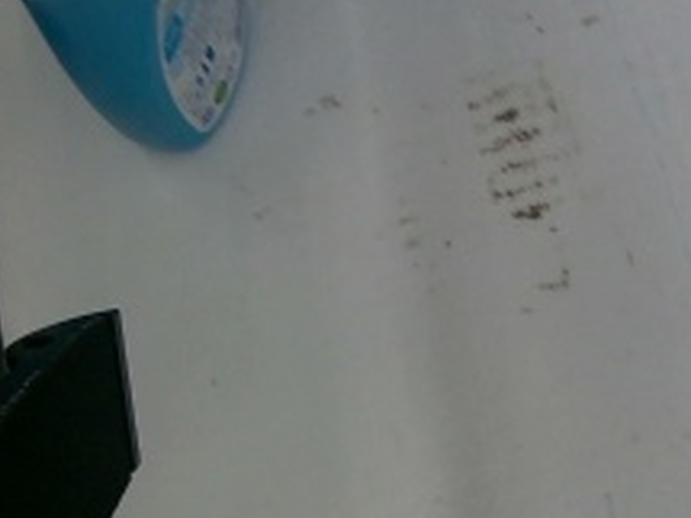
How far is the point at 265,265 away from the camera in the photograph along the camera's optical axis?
1.016 ft

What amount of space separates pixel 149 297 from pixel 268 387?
6.6 cm

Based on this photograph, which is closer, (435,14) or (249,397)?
(249,397)

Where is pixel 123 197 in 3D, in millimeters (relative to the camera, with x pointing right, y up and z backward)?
(-99, 27, -320)

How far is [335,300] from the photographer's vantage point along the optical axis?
0.30m

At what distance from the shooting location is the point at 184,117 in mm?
284

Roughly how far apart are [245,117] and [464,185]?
10.4cm

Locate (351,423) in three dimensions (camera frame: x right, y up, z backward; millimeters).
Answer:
(3, -70, -294)

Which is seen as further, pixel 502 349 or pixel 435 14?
pixel 435 14

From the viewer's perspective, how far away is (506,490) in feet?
0.94

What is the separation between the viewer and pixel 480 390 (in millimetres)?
293

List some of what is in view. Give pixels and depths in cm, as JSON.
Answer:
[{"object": "bottle", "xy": [136, 17], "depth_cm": 22.5}]

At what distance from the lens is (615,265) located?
0.30 meters

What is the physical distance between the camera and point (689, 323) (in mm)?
293

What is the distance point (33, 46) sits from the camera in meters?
0.34

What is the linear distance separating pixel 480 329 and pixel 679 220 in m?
0.10

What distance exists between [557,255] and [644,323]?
47 millimetres
